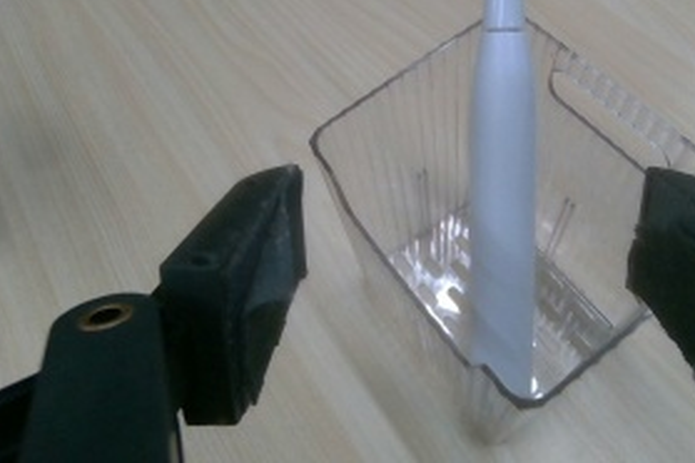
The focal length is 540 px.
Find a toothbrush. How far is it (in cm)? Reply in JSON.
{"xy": [501, 175], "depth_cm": 18.8}
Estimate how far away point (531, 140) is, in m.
0.189
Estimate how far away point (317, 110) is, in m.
0.328
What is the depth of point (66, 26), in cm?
38.4
